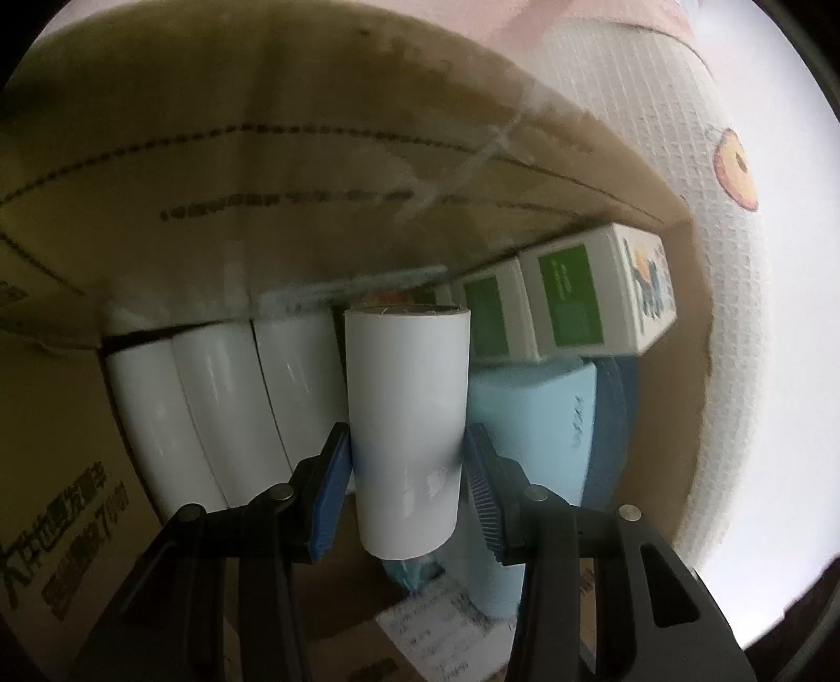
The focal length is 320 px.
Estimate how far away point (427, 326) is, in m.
0.090
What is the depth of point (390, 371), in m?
0.091
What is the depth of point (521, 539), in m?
0.061
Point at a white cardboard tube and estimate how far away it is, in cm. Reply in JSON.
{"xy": [407, 353], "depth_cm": 8.9}
